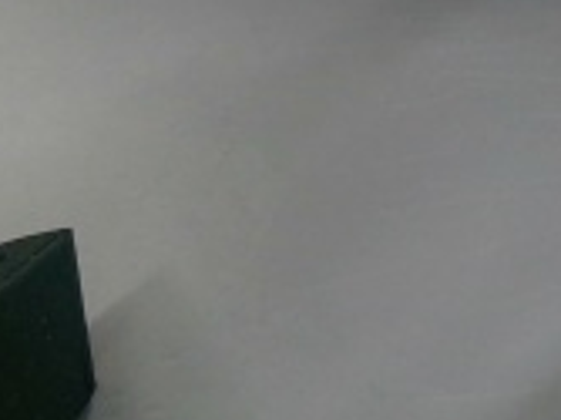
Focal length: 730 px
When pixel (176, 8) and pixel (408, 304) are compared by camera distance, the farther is pixel (176, 8).
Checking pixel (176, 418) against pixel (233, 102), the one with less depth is pixel (176, 418).
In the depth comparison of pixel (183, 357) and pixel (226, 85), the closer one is pixel (183, 357).
